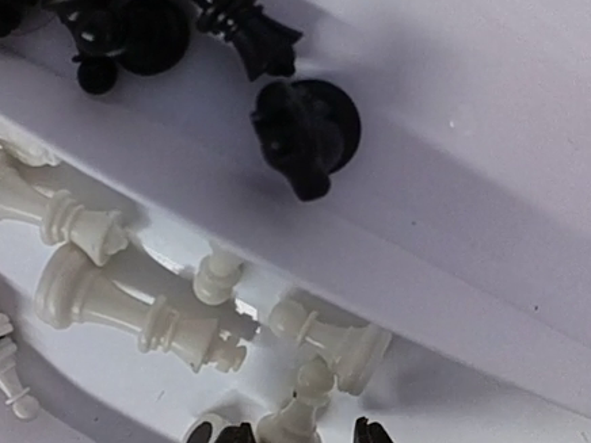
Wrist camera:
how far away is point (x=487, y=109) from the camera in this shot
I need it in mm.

79 millimeters.

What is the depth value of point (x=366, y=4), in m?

0.076 meters.

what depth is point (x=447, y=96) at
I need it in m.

0.079 meters.

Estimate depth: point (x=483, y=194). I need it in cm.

8.4 centimeters.

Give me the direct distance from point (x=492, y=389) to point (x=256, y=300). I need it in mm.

59 millimeters.

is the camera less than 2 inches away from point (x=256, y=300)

No.

